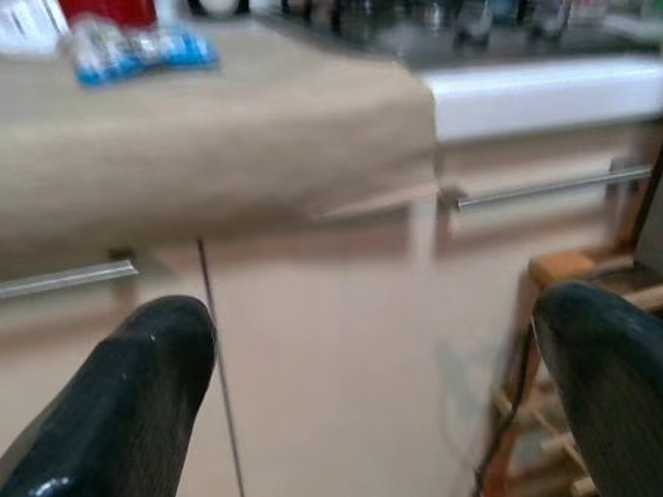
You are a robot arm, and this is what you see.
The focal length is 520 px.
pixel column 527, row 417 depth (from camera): 55.4cm
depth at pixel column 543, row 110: 39.6cm
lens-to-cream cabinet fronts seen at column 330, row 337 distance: 44.2cm
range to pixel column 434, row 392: 53.5cm
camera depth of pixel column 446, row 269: 45.3cm
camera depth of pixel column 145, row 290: 35.6cm
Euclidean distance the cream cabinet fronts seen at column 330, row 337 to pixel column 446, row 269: 11.8cm
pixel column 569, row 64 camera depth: 42.9cm
